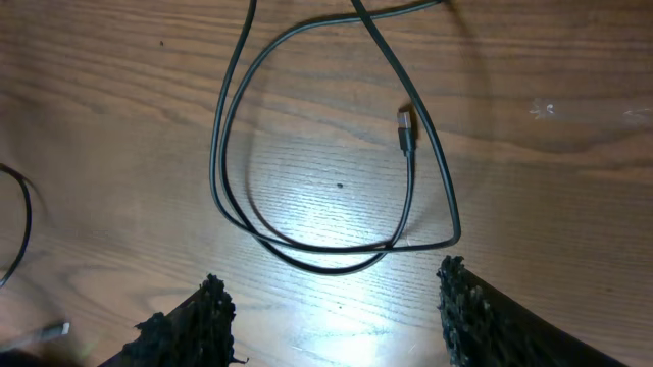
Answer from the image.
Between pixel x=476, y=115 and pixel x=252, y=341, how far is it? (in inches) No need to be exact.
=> 13
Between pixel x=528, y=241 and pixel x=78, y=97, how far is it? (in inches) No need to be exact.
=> 17
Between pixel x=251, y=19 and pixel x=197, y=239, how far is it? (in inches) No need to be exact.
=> 9
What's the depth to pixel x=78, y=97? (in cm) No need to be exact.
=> 32
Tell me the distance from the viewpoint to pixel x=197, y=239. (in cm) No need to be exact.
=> 34
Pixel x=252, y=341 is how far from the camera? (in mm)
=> 372
